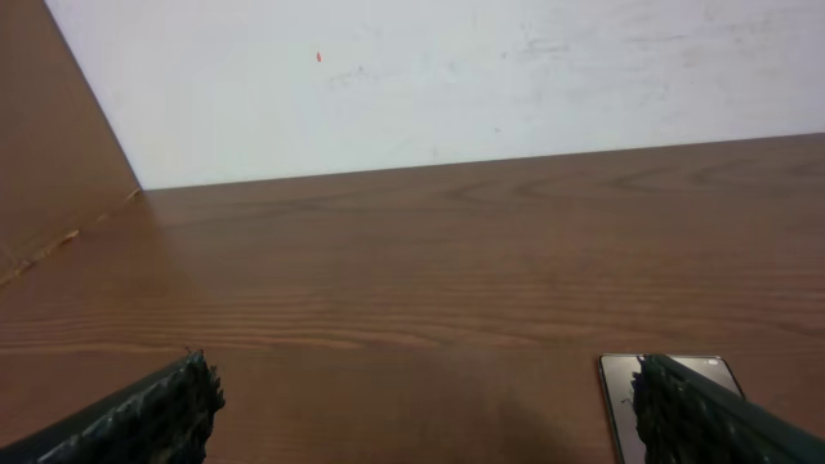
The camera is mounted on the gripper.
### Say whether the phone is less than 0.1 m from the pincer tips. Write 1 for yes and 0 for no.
0

